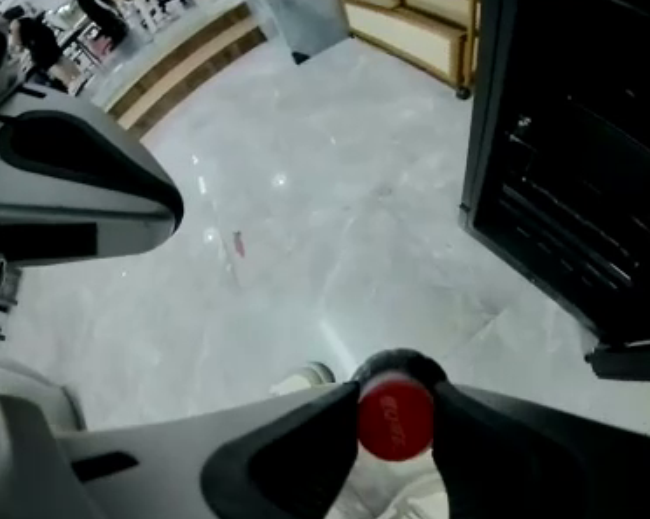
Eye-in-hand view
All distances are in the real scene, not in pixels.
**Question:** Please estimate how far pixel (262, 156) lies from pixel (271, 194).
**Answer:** roughly 7.3 inches

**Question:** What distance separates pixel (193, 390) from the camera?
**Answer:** It's 26.7 inches away.

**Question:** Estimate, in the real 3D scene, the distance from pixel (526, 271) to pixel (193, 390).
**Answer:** Close to 33.7 inches.

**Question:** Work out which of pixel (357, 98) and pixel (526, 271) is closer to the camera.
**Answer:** It looks like pixel (526, 271) is nearer.

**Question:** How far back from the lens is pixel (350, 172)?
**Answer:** Maybe 27.7 inches.

